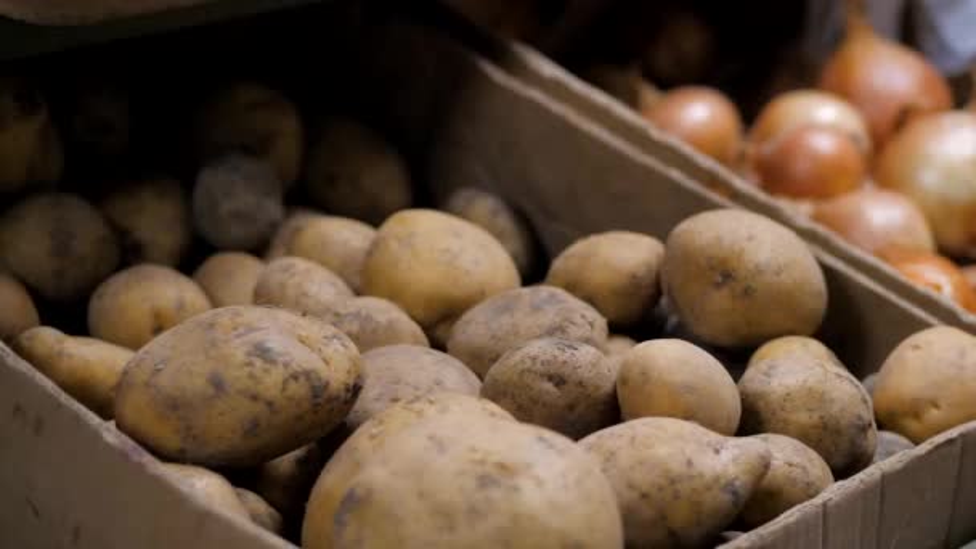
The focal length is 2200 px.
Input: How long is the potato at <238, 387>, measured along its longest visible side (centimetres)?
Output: Approximately 9.8cm
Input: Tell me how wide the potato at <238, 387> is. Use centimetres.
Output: Approximately 6.4cm
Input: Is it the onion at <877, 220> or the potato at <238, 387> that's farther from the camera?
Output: The onion
